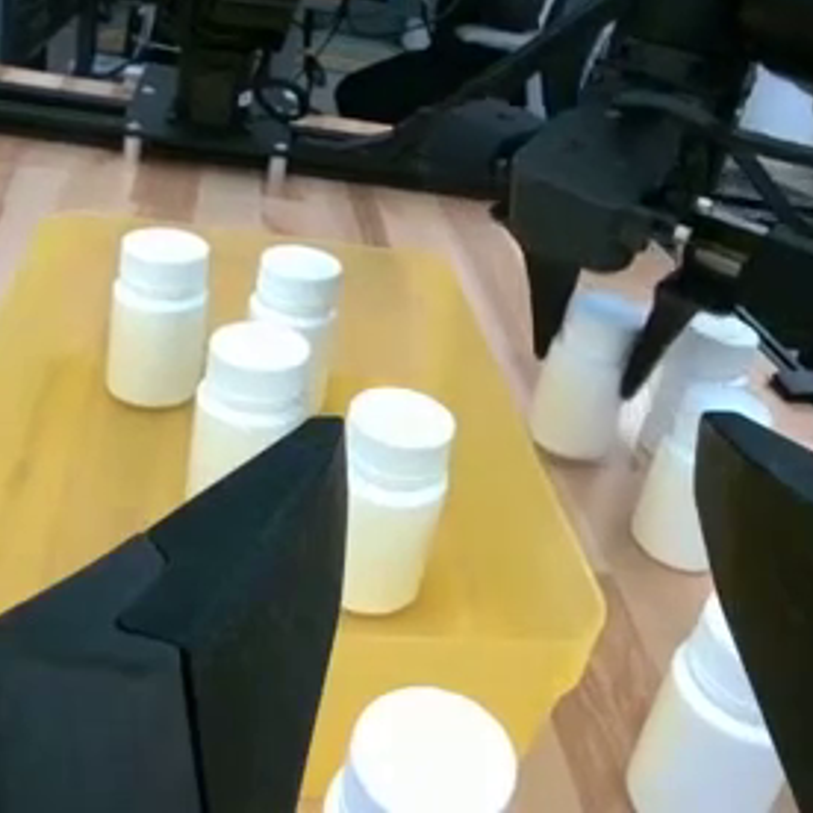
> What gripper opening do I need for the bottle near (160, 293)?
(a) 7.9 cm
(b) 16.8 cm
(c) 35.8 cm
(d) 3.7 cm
(d) 3.7 cm
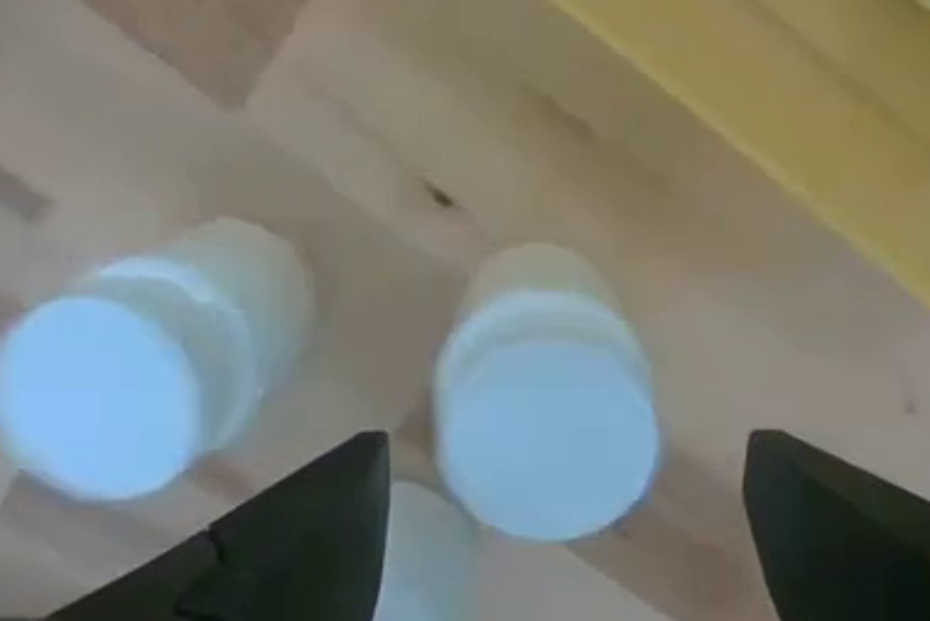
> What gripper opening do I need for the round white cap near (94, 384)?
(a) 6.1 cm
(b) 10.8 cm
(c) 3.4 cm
(c) 3.4 cm
